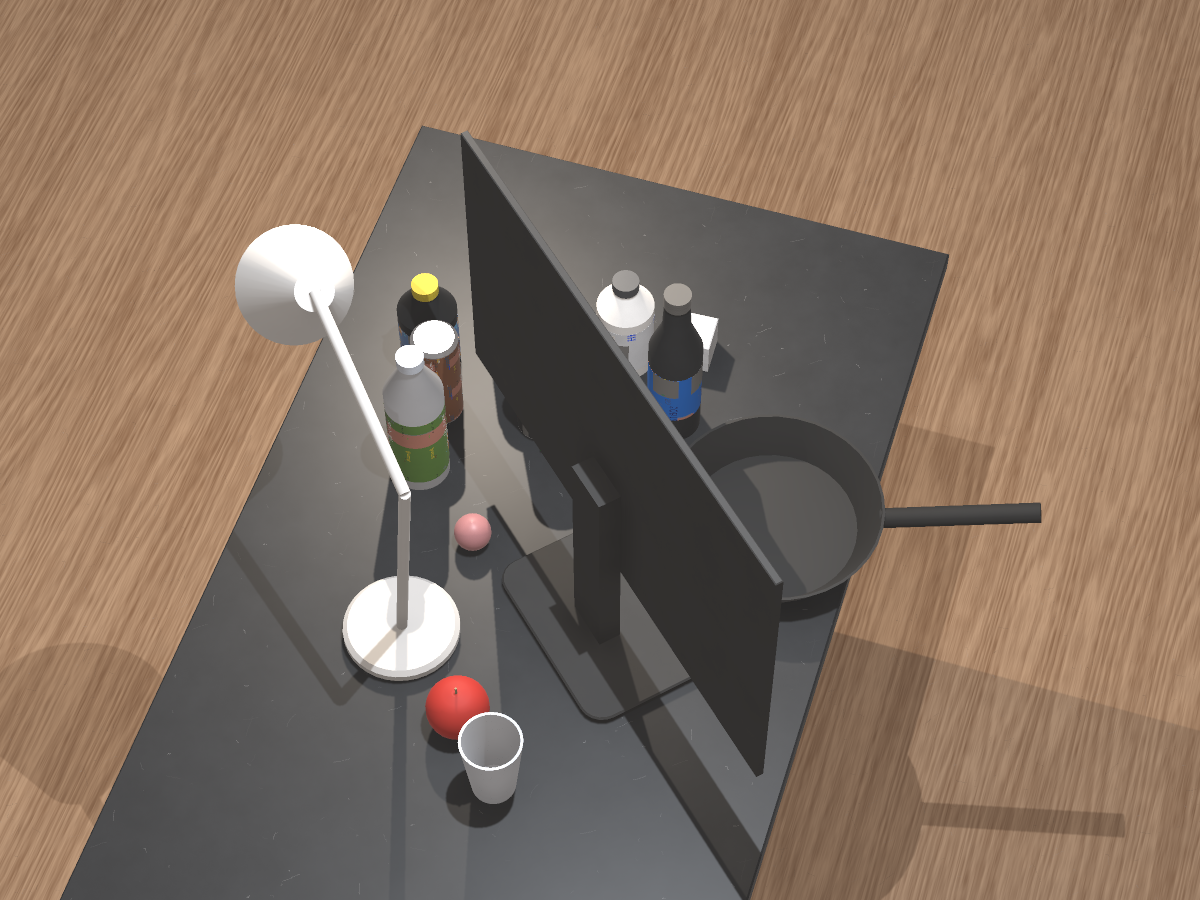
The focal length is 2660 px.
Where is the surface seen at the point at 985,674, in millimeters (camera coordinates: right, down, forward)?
(539, 314, 3721)

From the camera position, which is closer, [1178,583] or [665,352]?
[665,352]

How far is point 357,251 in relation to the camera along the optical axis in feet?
13.589

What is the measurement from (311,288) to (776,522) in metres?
0.644

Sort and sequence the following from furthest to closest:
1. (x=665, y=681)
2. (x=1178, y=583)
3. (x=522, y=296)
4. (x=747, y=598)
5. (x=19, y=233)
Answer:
(x=19, y=233), (x=1178, y=583), (x=665, y=681), (x=522, y=296), (x=747, y=598)

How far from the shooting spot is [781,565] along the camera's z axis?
2.893m

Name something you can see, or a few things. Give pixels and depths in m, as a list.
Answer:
- pan (817,499): 2.941 m
- monitor (616,499): 2.614 m

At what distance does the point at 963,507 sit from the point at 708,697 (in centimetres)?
40.8

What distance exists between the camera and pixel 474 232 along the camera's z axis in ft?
8.844

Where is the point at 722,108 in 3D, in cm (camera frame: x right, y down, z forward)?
(19.8, -55.2, 430.4)

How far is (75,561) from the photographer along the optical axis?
3.827m

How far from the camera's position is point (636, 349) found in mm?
2993

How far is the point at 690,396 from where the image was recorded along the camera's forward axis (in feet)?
9.603

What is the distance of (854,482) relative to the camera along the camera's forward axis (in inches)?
115.53

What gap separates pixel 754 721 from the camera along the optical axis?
2.533m

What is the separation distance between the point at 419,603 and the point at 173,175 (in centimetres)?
157.8

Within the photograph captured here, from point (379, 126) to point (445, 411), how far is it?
149.1cm

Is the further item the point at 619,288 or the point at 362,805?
the point at 619,288
